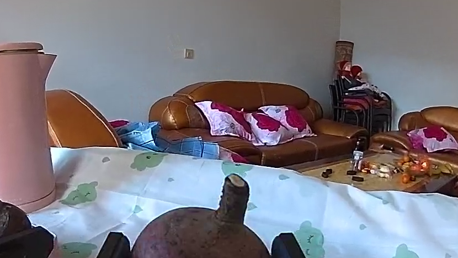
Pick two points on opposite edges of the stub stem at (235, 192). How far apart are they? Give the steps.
Actual size ≈ 1.5 cm
Edges: (228, 222), (240, 176)
Size in the image = √((240 - 228)² + (222 - 176)²) = 48 px
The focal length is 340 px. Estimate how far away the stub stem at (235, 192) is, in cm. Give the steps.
Distance = focal length × actual size / size in the image = 340 × 1.5 / 48 = 10.6 cm
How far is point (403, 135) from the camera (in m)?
3.014
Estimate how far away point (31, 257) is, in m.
0.144
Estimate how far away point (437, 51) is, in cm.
323.1
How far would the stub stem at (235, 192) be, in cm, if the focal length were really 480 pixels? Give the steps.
Distance = focal length × actual size / size in the image = 480 × 1.5 / 48 = 15.0 cm
